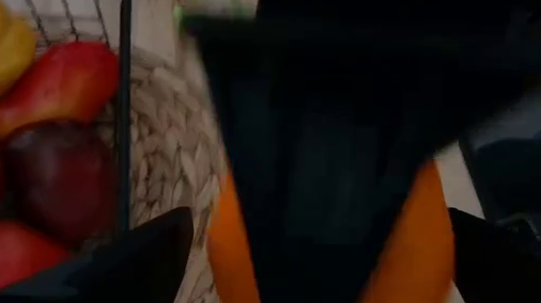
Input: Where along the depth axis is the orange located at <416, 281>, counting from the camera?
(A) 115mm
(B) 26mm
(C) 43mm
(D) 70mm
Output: D
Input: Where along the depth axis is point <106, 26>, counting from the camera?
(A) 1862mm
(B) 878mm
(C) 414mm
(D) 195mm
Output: C
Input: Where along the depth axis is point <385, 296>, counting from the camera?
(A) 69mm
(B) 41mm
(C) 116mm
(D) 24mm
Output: A
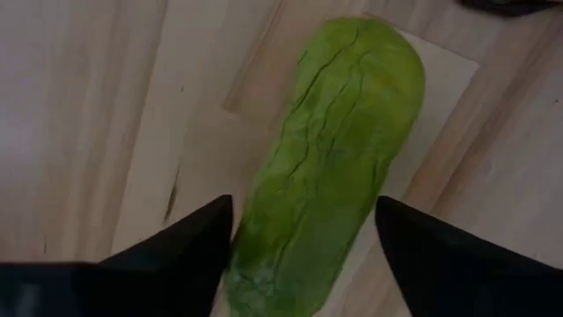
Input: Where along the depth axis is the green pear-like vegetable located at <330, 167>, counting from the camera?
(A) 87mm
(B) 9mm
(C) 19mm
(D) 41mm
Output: A
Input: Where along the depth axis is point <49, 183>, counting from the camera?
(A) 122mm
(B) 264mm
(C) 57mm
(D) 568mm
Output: A
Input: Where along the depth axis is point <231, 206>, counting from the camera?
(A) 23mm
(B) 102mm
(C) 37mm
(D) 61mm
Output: B
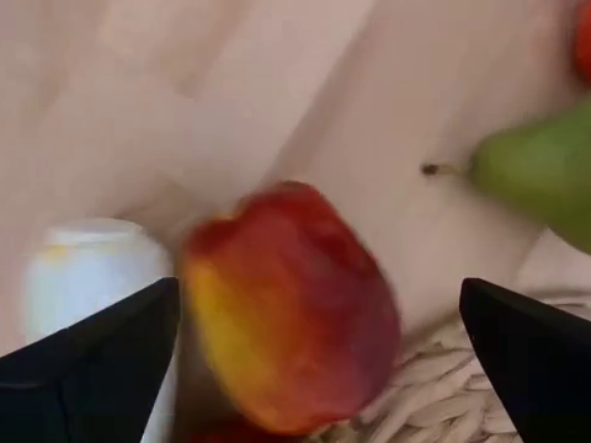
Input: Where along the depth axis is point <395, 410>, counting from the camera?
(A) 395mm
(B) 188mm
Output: B
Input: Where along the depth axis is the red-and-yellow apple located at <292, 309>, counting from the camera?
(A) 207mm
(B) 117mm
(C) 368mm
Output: B
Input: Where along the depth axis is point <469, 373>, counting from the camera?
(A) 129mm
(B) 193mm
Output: B
